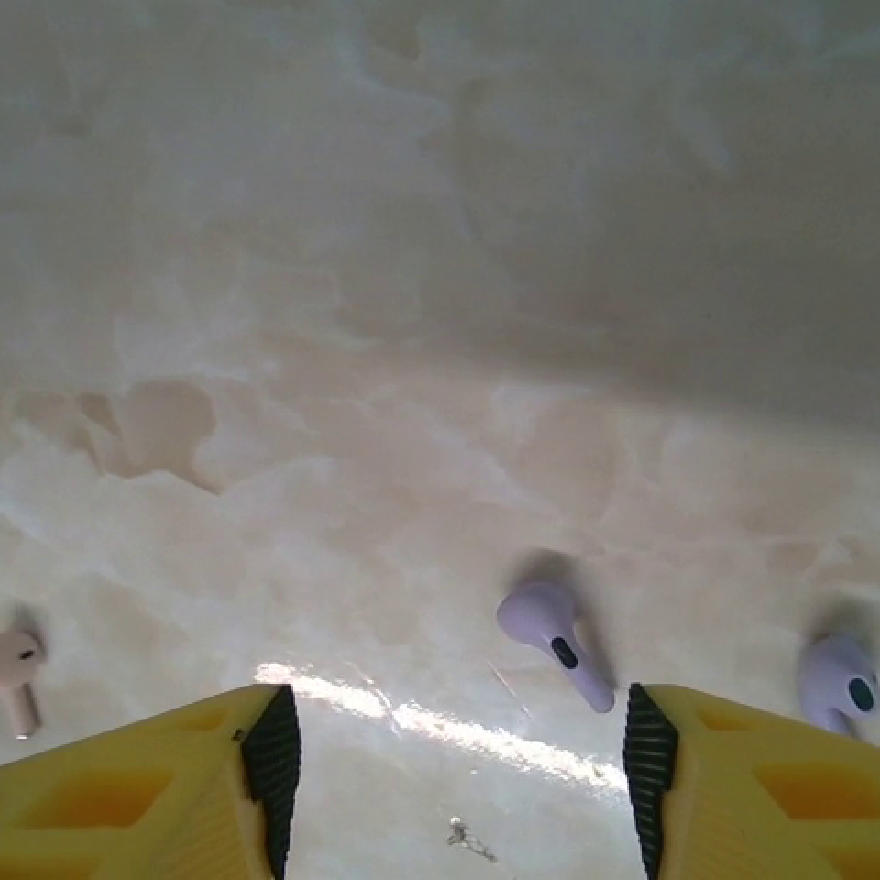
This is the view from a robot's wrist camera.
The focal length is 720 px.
Question: From the camera's viewpoint, should the pale pink earbud at pixel [11, 662] be moved left or right to close the sideways gap to the lilac earbud at pixel [554, 635]?
Answer: right

Question: In a mirrored copy of the camera image, which side of the pale pink earbud at pixel [11, 662] would the lilac earbud at pixel [554, 635] appear on: right or left?
Answer: left

